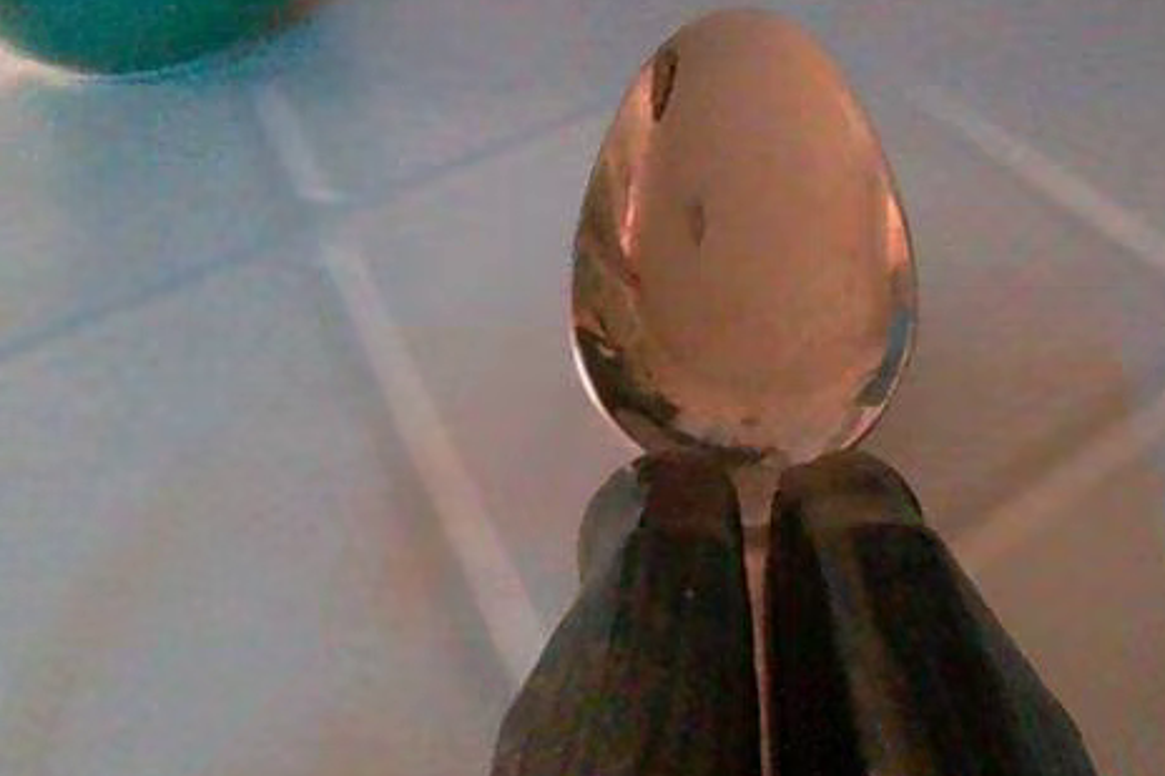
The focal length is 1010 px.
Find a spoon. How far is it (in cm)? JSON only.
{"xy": [746, 244], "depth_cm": 11.8}
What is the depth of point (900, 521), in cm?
7.8
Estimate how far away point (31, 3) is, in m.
0.180
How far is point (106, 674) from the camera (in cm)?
11.2
